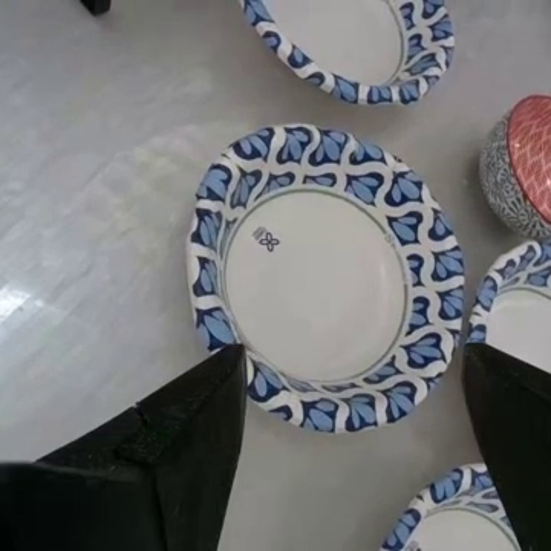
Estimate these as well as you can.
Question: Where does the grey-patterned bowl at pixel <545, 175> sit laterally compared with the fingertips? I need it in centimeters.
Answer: right 17.0 cm

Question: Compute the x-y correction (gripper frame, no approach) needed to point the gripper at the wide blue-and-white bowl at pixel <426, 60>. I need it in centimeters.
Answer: right 7.9 cm and up 8.6 cm

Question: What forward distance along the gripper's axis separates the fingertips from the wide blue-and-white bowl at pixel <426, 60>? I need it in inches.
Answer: 12.7 in

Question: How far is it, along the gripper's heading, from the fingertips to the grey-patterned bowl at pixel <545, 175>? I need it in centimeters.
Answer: 29.0 cm

